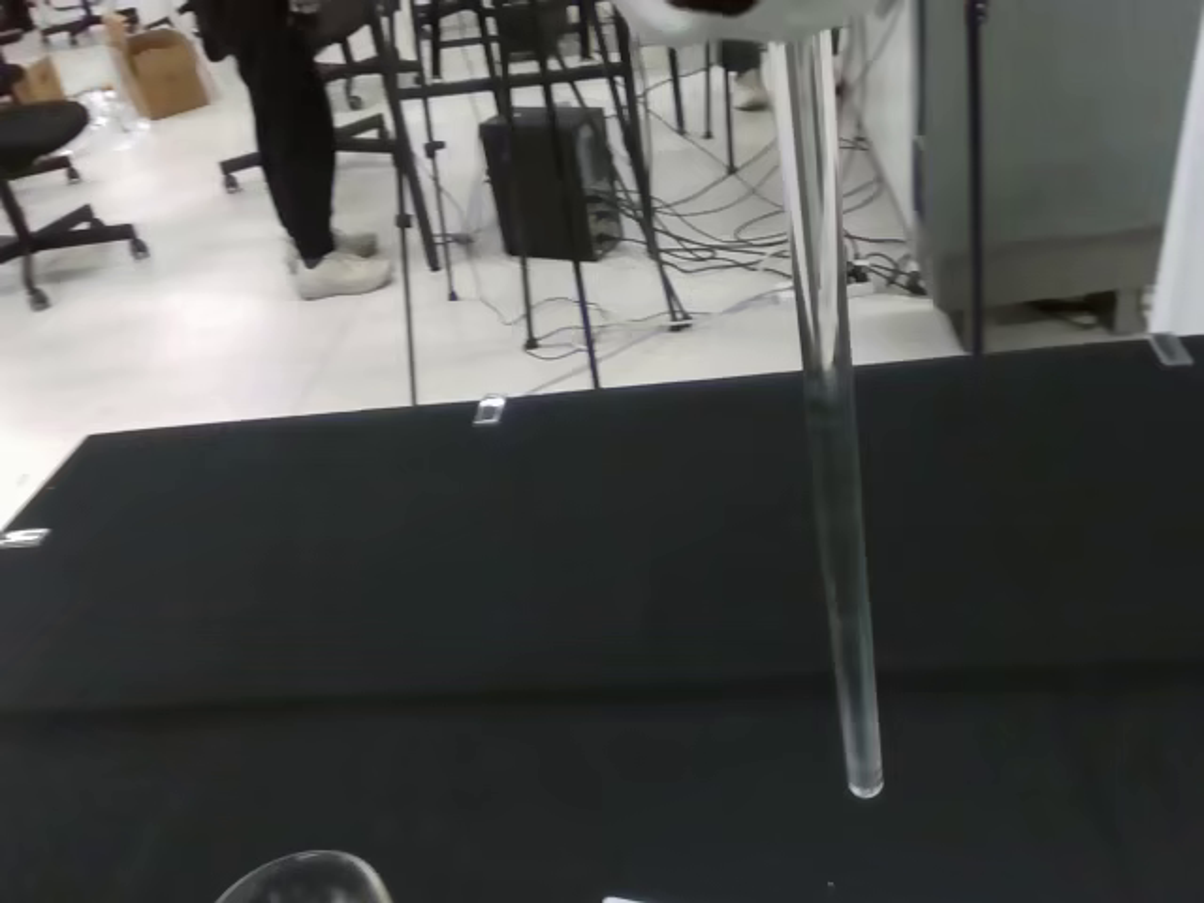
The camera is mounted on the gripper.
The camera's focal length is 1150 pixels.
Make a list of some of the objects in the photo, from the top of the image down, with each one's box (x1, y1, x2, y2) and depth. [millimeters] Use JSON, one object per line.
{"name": "gray metal cabinet", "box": [916, 0, 1204, 312], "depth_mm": 1994}
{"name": "cardboard box", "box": [105, 15, 209, 120], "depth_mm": 4676}
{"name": "black office chair", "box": [0, 102, 149, 310], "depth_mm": 3116}
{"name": "black computer case", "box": [480, 107, 623, 261], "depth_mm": 2734}

